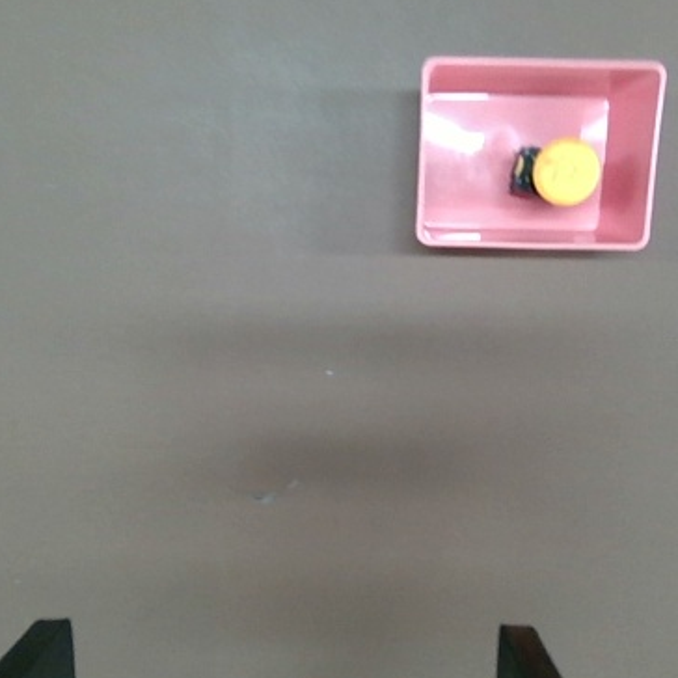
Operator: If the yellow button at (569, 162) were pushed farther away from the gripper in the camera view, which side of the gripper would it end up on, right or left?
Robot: right
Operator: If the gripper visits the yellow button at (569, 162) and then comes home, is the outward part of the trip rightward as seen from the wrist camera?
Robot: yes
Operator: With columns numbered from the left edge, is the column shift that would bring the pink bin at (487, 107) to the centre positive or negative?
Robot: negative
